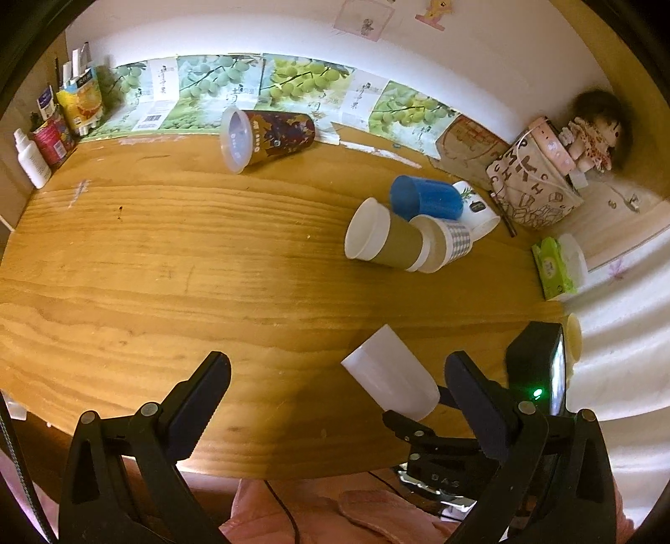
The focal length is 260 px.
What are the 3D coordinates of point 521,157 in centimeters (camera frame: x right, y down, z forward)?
(38.3, -25.3, 38.3)

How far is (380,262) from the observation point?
282mm

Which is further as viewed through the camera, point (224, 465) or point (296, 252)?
point (296, 252)

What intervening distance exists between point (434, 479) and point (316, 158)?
1.307ft

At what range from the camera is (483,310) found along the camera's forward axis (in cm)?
34.7

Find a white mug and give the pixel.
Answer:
[478,209]

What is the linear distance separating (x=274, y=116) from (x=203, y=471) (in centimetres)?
40.1

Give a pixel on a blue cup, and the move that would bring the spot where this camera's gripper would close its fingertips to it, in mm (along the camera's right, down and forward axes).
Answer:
(427, 199), offset (118, -138, 174)

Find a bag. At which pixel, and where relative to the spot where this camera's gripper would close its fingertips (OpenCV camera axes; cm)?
(532, 184), offset (39.1, -22.3, 24.4)

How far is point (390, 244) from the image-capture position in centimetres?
26.2

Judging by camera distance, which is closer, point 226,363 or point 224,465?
point 226,363

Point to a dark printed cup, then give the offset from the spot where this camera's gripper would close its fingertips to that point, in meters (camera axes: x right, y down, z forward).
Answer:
[268, 136], offset (-0.078, -0.203, 0.131)

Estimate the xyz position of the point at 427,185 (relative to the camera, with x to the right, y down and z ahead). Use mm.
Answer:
(123, -125, 312)

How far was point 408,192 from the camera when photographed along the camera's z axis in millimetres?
316

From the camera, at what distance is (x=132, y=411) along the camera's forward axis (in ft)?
0.567

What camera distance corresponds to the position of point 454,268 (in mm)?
355

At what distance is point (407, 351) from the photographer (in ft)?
0.735

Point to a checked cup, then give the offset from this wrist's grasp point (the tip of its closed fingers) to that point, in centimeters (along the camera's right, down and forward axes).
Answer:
(448, 243), offset (13.1, -7.7, 14.6)

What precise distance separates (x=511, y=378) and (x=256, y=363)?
0.215m

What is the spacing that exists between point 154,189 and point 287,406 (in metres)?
0.306

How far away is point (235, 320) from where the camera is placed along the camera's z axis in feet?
0.795

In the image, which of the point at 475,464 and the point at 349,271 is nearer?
the point at 475,464

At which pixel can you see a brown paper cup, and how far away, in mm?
[385,241], 258 mm
